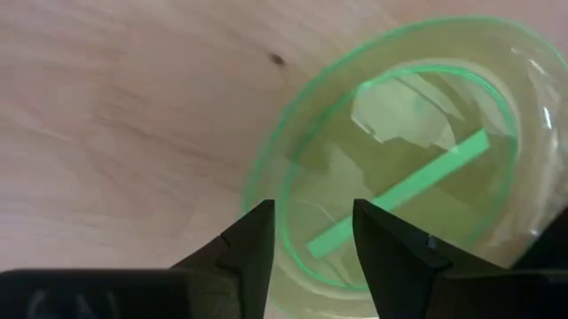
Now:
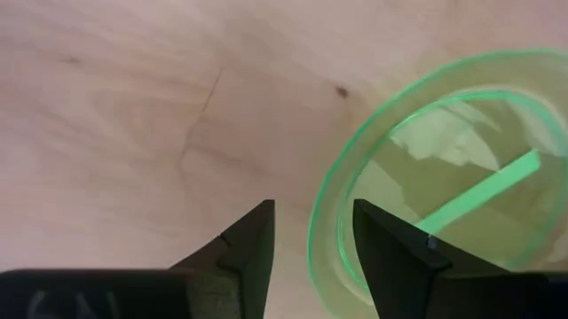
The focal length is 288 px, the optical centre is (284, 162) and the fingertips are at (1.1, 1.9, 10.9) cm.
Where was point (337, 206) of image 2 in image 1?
[276, 186]
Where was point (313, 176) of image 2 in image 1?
[247, 153]
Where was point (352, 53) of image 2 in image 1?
[287, 14]
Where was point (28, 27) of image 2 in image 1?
out of view
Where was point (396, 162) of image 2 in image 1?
[343, 138]
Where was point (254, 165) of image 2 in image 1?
[175, 141]
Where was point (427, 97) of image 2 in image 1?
[372, 67]
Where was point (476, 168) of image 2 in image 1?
[428, 147]
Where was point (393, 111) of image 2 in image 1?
[336, 82]
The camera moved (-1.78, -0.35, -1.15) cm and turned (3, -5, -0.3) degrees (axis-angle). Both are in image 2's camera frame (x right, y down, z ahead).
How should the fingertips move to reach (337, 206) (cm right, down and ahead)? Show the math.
Same point in image 1: (276, 186)
Lens distortion: small
Without the rotation = (276, 186) rotated by (-3, 5, 0.3) degrees = (301, 201)
Parallax in x = 301 - 337 = -36 px
Pixels from centre = 301 - 284 = 17 px
Depth = (focal length * move right - pixels from centre * move ahead) / parallax = (288 * (-1.78) - 17 * (-1.15)) / (-36) = (-512.64 - (-19.55)) / (-36) = -493.09 / (-36) = 13.7 cm
Right of the camera = (x - centre x) * depth / focal length = (337 - 284) * 13.7 / 288 = 2.5 cm
Down from the camera = (y - centre y) * depth / focal length = (206 - 162) * 13.7 / 288 = 2.1 cm
From the fingertips = (right, down, depth) - fingertips = (2.5, 2.1, 13.7) - (1.1, 1.9, 10.9) = (1.4, 0.2, 2.8) cm
Would closing now pinch that exact spot? no
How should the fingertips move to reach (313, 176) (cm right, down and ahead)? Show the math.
Same point in image 1: (247, 153)
Lens distortion: small
Without the rotation = (247, 153) rotated by (-3, 5, 0.3) degrees = (272, 168)
Parallax in x = 272 - 313 = -41 px
Pixels from centre = 272 - 284 = -12 px
Depth = (focal length * move right - pixels from centre * move ahead) / parallax = (288 * (-1.78) - (-12) * (-1.15)) / (-41) = (-512.64 - 13.8) / (-41) = -526.44 / (-41) = 12.8 cm
Right of the camera = (x - centre x) * depth / focal length = (313 - 284) * 12.8 / 288 = 1.3 cm
Down from the camera = (y - centre y) * depth / focal length = (176 - 162) * 12.8 / 288 = 0.6 cm
From the fingertips = (right, down, depth) - fingertips = (1.3, 0.6, 12.8) - (1.1, 1.9, 10.9) = (0.2, -1.3, 1.9) cm
Would closing now pinch that exact spot? no
